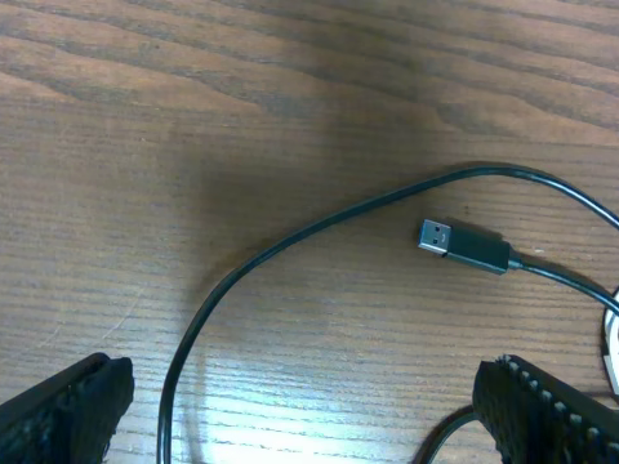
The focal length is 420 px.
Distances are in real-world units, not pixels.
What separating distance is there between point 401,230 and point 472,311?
4.8cm

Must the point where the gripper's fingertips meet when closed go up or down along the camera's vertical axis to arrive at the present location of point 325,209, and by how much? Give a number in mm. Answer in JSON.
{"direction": "up", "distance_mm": 44}

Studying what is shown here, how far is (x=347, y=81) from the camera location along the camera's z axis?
19.1cm

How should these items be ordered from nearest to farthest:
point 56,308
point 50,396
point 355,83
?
point 50,396 < point 56,308 < point 355,83

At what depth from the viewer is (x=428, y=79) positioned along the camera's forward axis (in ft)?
0.637

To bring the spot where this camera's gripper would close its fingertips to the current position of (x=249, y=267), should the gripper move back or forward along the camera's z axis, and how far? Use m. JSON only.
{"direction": "forward", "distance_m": 0.082}

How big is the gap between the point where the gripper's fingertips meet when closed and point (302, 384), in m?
0.086

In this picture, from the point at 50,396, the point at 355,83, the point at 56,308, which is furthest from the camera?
the point at 355,83

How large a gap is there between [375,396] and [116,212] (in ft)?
0.443

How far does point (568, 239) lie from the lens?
192 mm

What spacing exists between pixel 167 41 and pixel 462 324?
0.181 m

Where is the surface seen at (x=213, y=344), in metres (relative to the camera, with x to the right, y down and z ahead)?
(-0.040, 0.047, 0.174)

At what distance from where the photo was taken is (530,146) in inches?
7.67

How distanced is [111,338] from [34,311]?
0.034 metres

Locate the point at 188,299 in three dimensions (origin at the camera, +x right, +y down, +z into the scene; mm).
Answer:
(-51, 28, 175)

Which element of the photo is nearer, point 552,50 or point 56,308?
point 56,308

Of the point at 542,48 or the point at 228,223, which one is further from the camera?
the point at 542,48

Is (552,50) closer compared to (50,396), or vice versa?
(50,396)

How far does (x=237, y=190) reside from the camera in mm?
182

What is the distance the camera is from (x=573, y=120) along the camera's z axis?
0.198m

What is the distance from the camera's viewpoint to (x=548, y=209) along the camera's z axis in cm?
19.2

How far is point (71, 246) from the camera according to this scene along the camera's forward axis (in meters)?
0.174

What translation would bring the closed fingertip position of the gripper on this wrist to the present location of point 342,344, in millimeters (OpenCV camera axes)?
(16, 14, 84)

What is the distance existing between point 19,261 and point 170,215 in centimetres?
6.4

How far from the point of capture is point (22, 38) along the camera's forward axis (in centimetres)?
18.1

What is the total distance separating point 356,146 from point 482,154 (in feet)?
0.193

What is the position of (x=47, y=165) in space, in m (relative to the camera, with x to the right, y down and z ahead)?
(-0.112, -0.028, 0.176)
